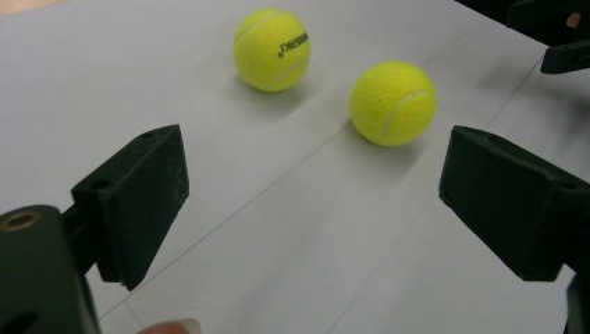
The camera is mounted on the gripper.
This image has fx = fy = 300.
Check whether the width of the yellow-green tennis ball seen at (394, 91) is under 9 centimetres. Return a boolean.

True

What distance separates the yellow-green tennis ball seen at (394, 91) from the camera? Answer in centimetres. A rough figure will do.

21

